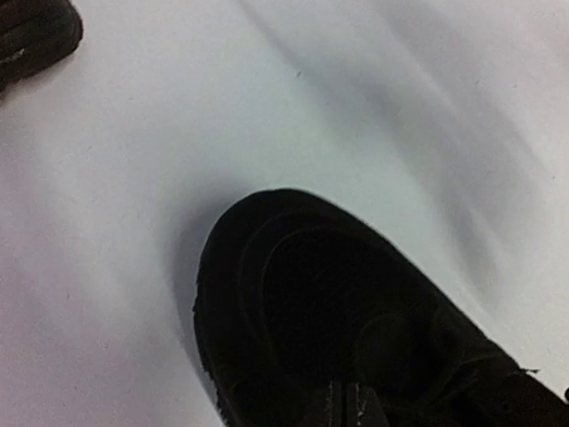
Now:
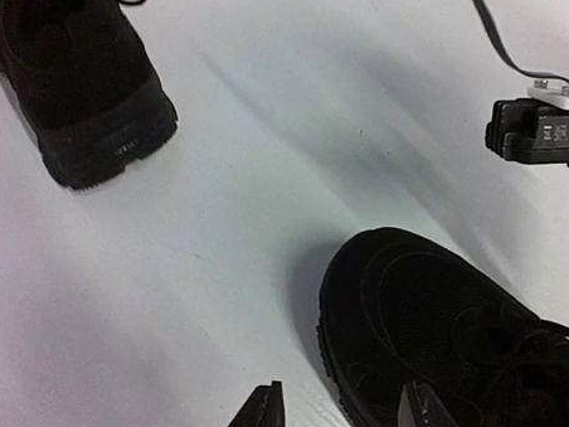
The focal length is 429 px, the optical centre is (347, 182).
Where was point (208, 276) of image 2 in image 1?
[81, 226]
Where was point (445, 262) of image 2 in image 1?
[363, 245]
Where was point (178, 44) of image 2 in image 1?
out of view
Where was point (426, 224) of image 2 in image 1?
[360, 196]
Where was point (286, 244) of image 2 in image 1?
[180, 198]
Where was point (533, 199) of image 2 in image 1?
[498, 185]
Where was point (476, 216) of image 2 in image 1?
[426, 194]
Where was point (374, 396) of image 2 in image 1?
[249, 409]
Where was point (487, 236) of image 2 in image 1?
[437, 220]
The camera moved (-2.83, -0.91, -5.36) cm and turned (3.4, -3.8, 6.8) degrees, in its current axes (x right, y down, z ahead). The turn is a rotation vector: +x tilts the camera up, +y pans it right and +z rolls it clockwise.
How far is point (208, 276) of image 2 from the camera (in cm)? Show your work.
In image 1: (81, 226)
Lens distortion: too large to triangulate
Depth by eye ≈ 23.1 cm
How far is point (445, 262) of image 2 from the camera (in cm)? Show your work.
In image 1: (363, 245)
Lens distortion: small
Corrected for the turn = (363, 245) rotated by (-3.4, 3.8, -6.8) degrees = (401, 268)
Shift in x = 401 - 445 = -44 px
Pixels from centre = 401 - 347 = 54 px
Depth = (focal length * move right - pixels from centre * move ahead) / shift = (429 * (-2.83) - 54 * (-5.36)) / (-44) = (-1214.07 - (-289.44)) / (-44) = -924.63 / (-44) = 21.0 cm
